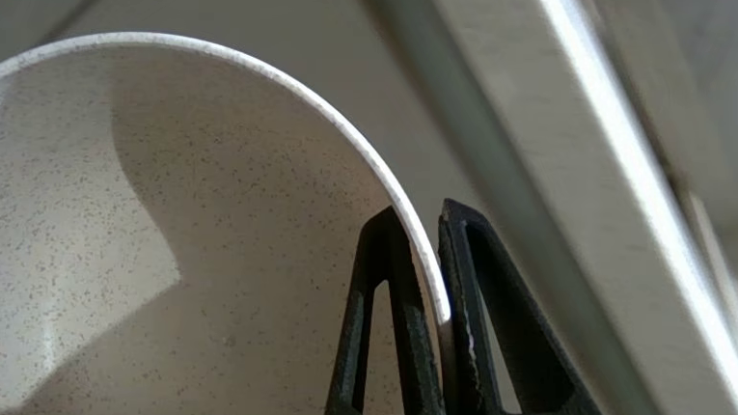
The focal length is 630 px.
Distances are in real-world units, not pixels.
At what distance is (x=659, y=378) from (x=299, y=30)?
0.743 ft

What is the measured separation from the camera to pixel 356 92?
0.974ft

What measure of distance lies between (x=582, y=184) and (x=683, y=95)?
2.294ft

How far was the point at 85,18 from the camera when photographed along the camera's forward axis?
1.115ft

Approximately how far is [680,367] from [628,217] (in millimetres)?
73

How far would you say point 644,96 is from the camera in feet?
2.763

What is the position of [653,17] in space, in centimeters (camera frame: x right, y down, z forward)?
(35.5, -23.6, 79.8)

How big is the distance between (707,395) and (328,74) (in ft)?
0.723

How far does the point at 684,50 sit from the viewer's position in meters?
0.803

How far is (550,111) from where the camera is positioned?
222 millimetres

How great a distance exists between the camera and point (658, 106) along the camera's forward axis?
846 mm

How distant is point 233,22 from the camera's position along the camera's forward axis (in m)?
0.319

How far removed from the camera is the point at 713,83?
0.810m

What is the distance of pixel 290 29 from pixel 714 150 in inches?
28.98

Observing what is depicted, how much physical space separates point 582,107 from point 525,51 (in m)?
0.028

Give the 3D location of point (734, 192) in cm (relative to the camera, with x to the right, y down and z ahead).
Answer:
(50.8, -2.1, 86.5)

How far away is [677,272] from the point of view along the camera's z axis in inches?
9.32

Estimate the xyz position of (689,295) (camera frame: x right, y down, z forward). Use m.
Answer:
(0.125, 0.034, 0.240)
